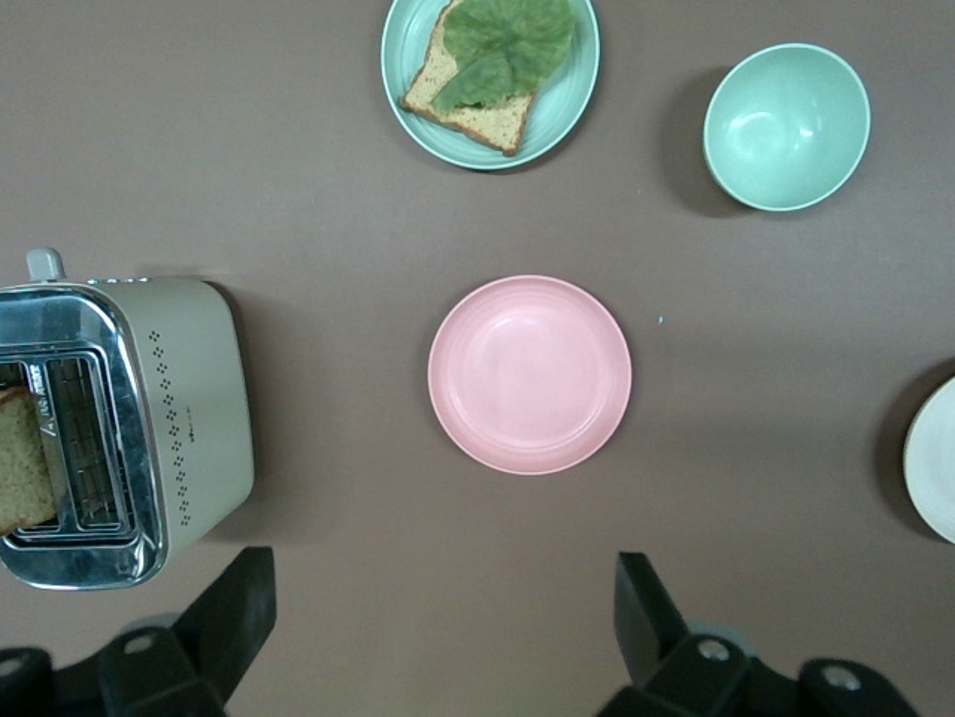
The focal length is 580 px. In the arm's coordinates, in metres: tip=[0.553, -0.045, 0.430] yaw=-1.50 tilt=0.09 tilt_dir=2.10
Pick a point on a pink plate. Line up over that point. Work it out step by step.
Pink plate: pixel (528, 374)
Where the gripper would land: (507, 371)
Offset right in the image: about 0.022 m
Offset up in the image: about -0.004 m
Image right, in the arm's axes = (cos(yaw), sin(yaw)) = (cos(-1.50), sin(-1.50)) = (0.071, -0.997)
Image up, in the arm's axes = (-sin(yaw), cos(yaw)) = (0.997, 0.071)
Move = offset right * image right + offset up * image up = 0.022 * (0.071, -0.997) + (-0.004) * (0.997, 0.071) = (-0.002, -0.022) m
New position = tip + move = (0.553, -0.045) + (-0.002, -0.022) = (0.551, -0.067) m
Length of the move = sqrt((-0.002)^2 + (-0.022)^2) = 0.022 m
Lined up before moving (within 0.02 m)? 0.022 >= 0.02, so no
